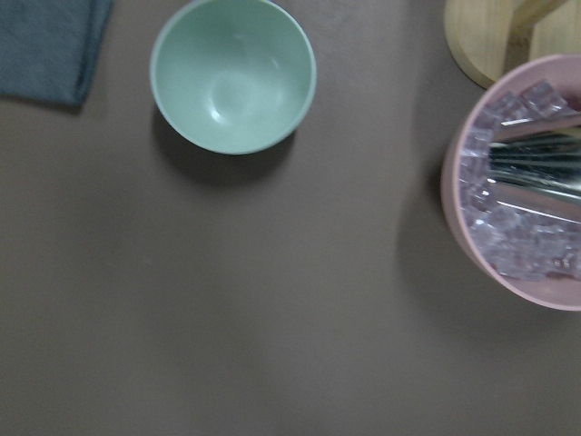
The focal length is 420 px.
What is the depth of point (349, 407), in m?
0.401
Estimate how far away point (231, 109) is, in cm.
39.2
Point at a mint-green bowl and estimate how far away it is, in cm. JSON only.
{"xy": [232, 78], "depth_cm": 39.2}
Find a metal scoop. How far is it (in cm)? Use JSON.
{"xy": [536, 161], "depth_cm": 33.8}
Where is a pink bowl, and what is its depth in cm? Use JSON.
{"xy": [451, 213], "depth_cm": 32.9}
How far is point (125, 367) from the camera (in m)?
0.388
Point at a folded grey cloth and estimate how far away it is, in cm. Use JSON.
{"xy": [45, 40], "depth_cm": 37.9}
